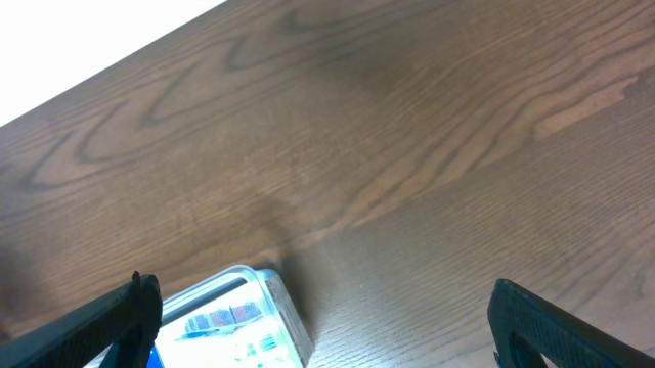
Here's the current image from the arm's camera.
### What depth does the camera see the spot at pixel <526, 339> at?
79 mm

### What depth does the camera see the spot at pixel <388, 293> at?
360 mm

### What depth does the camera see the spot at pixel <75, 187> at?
444 mm

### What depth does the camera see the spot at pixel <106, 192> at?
435 mm

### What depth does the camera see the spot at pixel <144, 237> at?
417 mm

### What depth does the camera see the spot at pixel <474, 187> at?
362 mm

